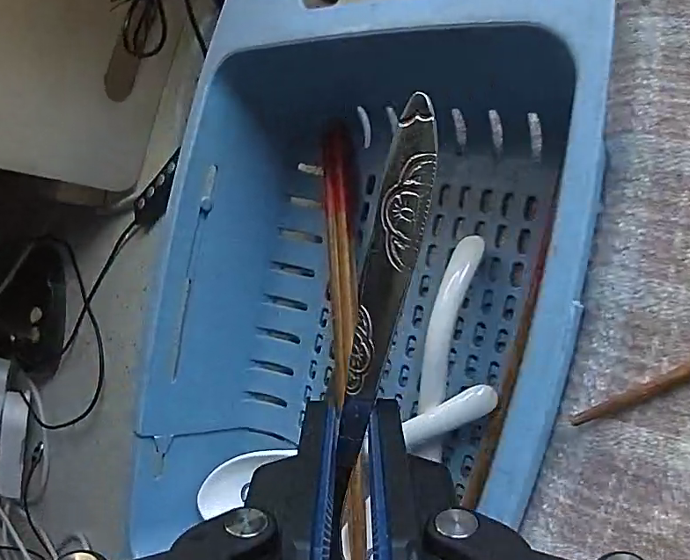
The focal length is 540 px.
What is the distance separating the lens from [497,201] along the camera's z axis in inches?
8.49

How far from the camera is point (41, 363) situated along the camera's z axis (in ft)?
1.536

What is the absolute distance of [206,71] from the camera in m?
0.231

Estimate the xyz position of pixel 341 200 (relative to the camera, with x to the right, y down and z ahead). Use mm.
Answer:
(-1, -37, 254)

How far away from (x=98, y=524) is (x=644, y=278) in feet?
1.500

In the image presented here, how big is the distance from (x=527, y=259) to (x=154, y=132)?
11.87 inches

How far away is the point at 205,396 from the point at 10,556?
1.633ft

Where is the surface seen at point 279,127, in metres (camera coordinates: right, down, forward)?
(-0.032, -0.075, 0.259)

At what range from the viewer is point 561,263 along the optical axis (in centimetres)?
12.6

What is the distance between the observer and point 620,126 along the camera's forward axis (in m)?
0.170

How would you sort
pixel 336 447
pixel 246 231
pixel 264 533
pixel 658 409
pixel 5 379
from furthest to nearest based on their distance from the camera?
pixel 5 379
pixel 246 231
pixel 658 409
pixel 336 447
pixel 264 533

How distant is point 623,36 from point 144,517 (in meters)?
0.308

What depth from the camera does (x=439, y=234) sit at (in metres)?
0.234

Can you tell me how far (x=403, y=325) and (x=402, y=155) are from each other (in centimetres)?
14.8

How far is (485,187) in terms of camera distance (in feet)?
0.722

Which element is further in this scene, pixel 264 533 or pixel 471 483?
pixel 471 483

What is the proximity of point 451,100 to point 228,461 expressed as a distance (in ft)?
0.662

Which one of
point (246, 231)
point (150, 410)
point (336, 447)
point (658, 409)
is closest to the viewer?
point (336, 447)

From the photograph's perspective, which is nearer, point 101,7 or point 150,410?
point 150,410

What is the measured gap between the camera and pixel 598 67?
0.122 metres

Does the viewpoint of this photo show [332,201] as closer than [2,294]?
Yes

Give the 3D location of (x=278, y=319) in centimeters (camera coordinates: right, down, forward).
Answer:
(-3.4, 2.0, 27.9)

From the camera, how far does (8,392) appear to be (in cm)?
48.4
